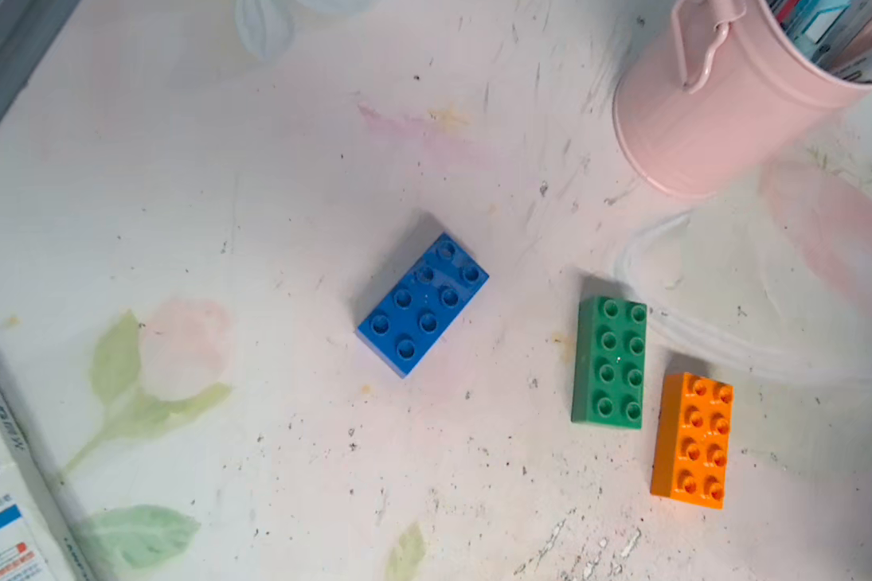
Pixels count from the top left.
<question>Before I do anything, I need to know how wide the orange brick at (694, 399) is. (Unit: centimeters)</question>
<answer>I'd say 4 cm.</answer>
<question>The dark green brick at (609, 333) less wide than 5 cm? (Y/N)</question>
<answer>Y.</answer>
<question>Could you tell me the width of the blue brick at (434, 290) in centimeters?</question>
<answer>roughly 3 cm</answer>
